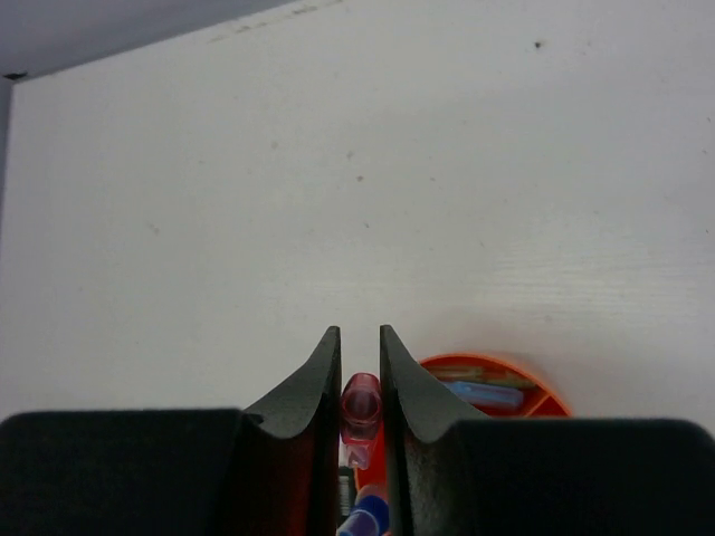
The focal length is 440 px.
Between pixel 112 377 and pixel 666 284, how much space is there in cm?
56.9

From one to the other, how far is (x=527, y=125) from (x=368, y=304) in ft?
0.678

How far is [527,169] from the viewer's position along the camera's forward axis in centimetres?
36.4

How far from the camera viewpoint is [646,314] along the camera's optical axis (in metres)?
0.322

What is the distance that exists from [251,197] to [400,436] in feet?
1.427

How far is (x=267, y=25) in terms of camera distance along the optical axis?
0.483 m

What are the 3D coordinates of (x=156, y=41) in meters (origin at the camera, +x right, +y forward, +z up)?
(-0.269, 0.558, 0.299)

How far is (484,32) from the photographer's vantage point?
39.0 cm

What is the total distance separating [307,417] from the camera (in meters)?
0.077

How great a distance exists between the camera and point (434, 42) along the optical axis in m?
0.407

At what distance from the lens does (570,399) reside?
334 mm

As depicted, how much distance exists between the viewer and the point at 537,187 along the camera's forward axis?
36.0 cm

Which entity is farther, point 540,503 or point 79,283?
point 79,283

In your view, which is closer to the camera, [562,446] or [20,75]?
[562,446]

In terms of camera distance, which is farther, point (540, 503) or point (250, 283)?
point (250, 283)

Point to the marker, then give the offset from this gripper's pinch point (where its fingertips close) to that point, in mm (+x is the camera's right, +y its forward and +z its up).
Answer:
(361, 404), offset (0, -31, -17)

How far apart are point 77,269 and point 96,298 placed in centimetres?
5.5

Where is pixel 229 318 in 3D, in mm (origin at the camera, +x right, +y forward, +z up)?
(-144, 461, -46)
